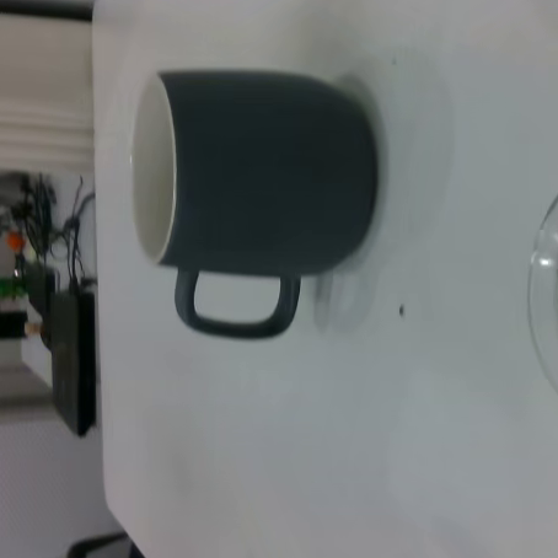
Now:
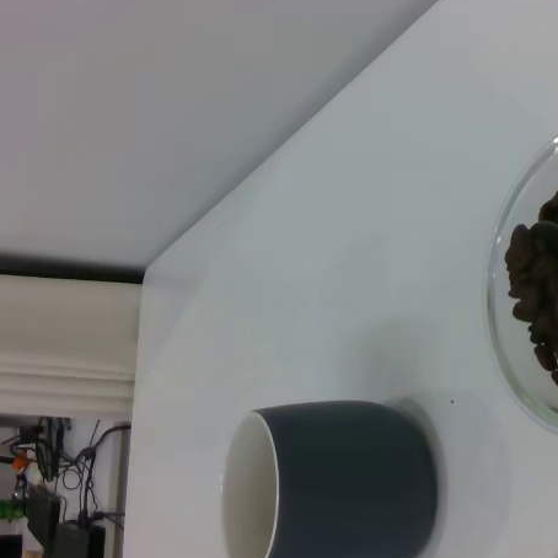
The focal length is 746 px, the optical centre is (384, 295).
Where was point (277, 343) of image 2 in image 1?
[218, 47]
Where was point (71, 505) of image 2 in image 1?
[63, 276]
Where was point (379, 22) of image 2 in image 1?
out of view
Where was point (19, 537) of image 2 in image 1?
[24, 313]
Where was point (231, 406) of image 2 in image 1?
hidden
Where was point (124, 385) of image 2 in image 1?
[85, 134]
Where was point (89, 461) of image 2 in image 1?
[73, 231]
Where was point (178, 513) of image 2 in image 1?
[141, 255]
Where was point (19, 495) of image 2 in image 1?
[18, 274]
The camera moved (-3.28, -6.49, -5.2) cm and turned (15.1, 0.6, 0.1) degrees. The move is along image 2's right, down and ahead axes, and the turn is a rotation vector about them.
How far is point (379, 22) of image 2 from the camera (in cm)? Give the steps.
Same point in image 1: out of view, so can't triangulate
Depth by eye ~ 46.8 cm
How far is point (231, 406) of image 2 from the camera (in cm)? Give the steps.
Same point in image 1: hidden, so can't triangulate
Depth by eye ~ 63.5 cm
